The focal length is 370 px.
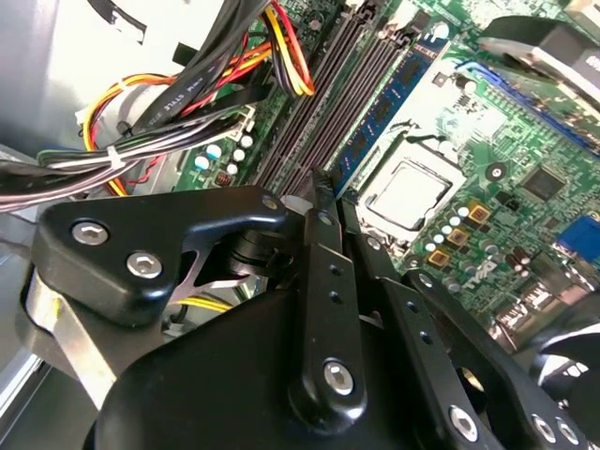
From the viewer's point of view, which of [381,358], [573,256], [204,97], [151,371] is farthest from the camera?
[573,256]

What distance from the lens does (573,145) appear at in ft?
0.664

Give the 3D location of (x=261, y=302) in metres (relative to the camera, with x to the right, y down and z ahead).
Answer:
(-0.008, 0.017, 0.082)

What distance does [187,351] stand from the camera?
6.3cm

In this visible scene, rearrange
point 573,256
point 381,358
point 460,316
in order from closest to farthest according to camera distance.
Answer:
1. point 381,358
2. point 460,316
3. point 573,256

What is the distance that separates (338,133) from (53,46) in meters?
0.158

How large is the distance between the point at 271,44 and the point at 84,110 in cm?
14.4

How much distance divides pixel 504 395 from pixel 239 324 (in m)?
0.064

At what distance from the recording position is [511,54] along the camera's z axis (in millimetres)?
138

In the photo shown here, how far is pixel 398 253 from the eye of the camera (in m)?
0.234

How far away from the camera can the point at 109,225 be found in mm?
75

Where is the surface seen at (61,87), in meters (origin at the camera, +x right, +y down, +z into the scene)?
(-0.133, -0.076, 0.206)

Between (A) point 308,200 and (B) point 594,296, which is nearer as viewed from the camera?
(A) point 308,200

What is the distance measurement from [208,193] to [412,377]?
0.068 m

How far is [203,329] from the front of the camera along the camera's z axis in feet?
0.227

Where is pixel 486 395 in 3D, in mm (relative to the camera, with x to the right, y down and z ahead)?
(47, 43, 92)

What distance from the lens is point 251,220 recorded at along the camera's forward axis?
10.4 centimetres

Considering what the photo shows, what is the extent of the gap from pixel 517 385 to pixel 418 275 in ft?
0.139

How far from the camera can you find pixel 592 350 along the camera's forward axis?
18.6 centimetres

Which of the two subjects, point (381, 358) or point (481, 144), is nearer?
point (381, 358)

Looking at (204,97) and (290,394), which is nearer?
(290,394)

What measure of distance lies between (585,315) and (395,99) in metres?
0.156

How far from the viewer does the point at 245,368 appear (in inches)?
2.54
